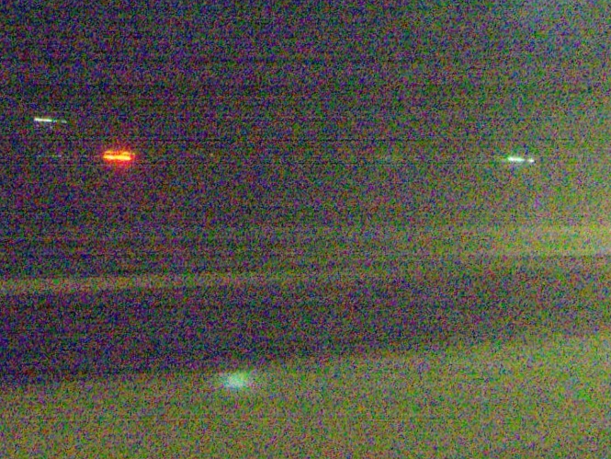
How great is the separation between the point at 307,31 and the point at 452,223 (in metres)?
12.7

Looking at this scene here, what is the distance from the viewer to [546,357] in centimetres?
433

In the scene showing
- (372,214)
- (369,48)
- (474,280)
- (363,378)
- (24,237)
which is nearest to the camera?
(363,378)

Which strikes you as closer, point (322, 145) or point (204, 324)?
point (204, 324)

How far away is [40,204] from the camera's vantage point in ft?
85.4

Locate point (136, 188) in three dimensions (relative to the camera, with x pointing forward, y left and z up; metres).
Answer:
(34.57, 6.57, 1.53)

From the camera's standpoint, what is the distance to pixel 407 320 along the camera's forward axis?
6211 mm

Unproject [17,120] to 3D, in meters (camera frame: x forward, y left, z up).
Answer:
(31.93, 10.38, 3.78)

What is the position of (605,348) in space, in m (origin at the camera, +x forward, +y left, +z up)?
(4.55, -1.46, -0.55)

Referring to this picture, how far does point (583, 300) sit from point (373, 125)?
3073 cm

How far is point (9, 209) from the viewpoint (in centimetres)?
2560

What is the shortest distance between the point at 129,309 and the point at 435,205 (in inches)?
1195

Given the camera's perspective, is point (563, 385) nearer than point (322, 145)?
Yes

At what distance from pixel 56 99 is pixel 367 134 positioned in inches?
535

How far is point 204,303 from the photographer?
5.32 m

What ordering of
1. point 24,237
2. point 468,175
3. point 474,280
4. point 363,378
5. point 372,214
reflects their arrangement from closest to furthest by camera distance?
point 363,378 < point 474,280 < point 24,237 < point 372,214 < point 468,175

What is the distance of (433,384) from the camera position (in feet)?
12.7

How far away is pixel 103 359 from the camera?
496 centimetres

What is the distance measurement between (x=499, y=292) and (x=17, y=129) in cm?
2803

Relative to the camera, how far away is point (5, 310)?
466cm

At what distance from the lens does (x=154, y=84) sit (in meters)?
45.7

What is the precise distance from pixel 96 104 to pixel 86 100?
0.77 metres

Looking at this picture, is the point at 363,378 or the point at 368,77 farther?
the point at 368,77
